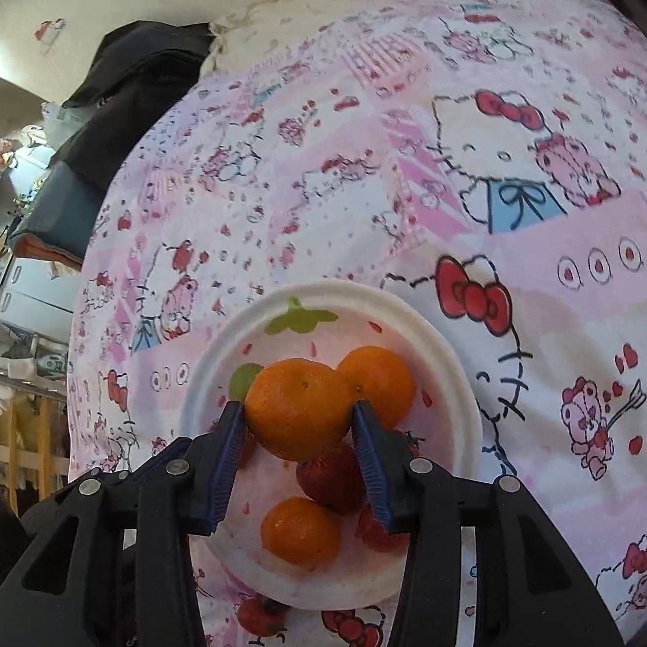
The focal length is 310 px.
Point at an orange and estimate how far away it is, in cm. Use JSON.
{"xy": [297, 407], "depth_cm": 10.8}
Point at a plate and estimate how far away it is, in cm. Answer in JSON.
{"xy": [324, 320], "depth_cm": 18.6}
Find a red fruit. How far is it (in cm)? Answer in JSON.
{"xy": [372, 531], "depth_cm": 11.9}
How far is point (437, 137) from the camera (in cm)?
16.8
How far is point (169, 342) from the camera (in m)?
0.253
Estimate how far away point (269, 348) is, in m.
0.207
